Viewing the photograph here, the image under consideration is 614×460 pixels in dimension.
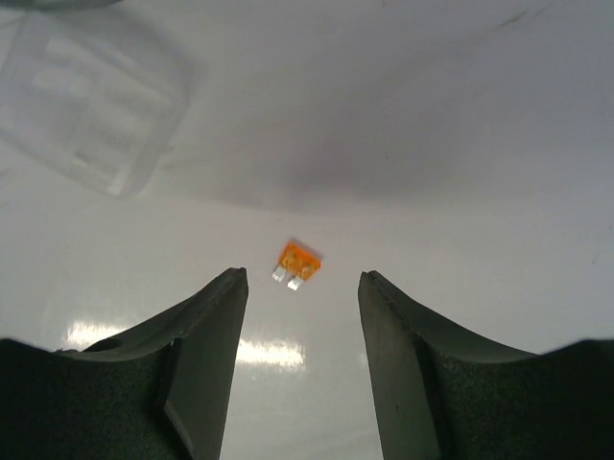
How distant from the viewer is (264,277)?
187 millimetres

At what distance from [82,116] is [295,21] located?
98 mm

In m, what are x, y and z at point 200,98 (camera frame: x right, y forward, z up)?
(-0.047, 0.161, 0.058)

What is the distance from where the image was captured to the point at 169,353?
0.07 m

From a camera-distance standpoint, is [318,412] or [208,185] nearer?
[208,185]

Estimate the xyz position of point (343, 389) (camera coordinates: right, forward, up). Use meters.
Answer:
(0.019, 0.210, -0.088)

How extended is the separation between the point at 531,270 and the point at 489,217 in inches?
1.58

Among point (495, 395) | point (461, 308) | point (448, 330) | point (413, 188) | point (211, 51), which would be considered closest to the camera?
point (495, 395)

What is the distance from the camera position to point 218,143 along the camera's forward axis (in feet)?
0.55

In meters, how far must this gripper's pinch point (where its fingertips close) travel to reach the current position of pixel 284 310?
0.05

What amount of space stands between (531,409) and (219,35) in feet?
0.54

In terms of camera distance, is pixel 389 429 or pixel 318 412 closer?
pixel 389 429

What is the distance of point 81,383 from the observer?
0.04m

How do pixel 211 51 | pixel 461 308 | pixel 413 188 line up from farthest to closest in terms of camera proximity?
pixel 461 308
pixel 413 188
pixel 211 51

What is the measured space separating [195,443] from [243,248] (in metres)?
0.11

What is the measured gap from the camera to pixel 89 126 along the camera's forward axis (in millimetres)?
159

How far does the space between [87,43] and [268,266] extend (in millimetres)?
122

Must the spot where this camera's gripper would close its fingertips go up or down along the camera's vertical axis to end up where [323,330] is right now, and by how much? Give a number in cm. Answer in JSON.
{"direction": "down", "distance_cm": 3.3}

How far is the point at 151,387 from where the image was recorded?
0.189 ft

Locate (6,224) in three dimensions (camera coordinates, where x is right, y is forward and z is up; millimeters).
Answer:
(-139, 171, 4)

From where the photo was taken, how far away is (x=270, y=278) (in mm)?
188

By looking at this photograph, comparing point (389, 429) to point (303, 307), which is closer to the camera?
point (389, 429)

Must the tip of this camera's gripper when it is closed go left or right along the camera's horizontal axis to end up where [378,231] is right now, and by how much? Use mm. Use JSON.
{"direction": "right", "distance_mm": 39}

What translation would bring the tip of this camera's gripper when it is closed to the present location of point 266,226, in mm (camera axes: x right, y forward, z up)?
(-15, 31, 21)

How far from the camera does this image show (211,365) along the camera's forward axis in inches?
3.71

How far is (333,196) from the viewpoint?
178mm

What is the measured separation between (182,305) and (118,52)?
11.5 centimetres
